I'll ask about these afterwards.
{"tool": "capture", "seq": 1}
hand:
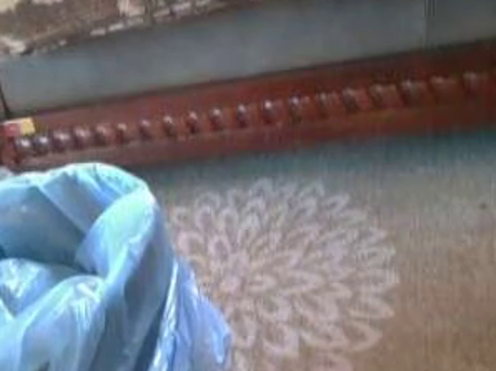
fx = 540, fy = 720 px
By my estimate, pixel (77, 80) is 0.87 m from the camera.
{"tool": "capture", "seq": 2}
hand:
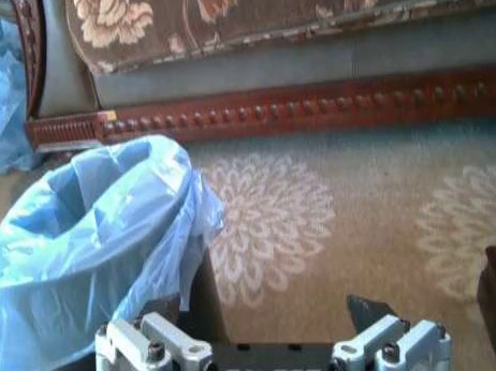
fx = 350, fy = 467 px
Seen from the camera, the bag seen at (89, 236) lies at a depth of 0.33 m.
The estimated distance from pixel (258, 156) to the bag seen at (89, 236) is 0.67 m.
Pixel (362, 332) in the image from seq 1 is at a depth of 0.63 m.
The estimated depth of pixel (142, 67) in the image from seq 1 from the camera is 0.84 m.
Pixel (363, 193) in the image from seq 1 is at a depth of 0.84 m.
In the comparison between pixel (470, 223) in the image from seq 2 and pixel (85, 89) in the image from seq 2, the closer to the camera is pixel (470, 223) in the image from seq 2.
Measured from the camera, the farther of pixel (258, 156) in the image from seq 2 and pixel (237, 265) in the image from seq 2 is pixel (258, 156) in the image from seq 2.
